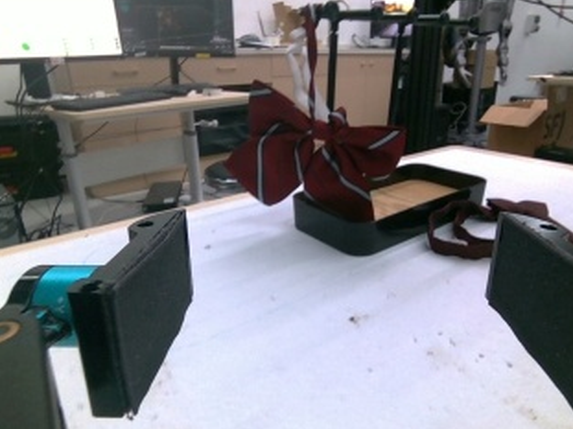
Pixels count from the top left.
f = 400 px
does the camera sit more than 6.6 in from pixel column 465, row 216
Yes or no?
yes

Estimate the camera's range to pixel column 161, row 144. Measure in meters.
1.942 m

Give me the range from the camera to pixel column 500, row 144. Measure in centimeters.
213.4 cm

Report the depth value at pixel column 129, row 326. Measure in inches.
2.8 in

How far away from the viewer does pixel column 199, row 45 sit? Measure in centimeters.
183.8 cm

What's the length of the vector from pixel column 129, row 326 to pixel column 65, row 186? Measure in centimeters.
283.0 cm

